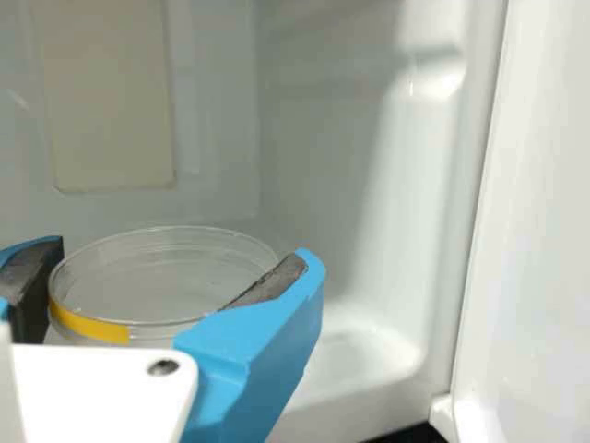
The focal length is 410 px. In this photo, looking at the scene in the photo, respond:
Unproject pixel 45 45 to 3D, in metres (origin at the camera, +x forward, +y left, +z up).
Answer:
(0.336, 0.201, 0.141)

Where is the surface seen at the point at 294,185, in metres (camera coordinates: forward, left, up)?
(0.339, 0.000, 0.029)

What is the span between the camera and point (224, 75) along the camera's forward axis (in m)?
0.380

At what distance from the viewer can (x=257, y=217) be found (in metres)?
0.426

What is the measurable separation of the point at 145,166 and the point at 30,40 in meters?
0.130

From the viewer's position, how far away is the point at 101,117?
1.189 feet

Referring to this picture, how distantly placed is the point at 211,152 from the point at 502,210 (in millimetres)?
291

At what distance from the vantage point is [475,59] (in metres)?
0.164

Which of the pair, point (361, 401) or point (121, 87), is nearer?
point (361, 401)

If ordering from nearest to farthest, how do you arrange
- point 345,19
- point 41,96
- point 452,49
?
point 452,49, point 345,19, point 41,96

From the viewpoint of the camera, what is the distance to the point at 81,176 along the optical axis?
371 mm

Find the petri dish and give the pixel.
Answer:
(165, 277)

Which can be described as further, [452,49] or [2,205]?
[2,205]

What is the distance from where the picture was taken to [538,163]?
15.2 centimetres

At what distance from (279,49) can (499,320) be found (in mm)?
264

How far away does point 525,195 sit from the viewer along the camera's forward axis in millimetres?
158

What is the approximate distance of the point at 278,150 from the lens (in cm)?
36.4

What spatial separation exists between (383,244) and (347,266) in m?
0.047
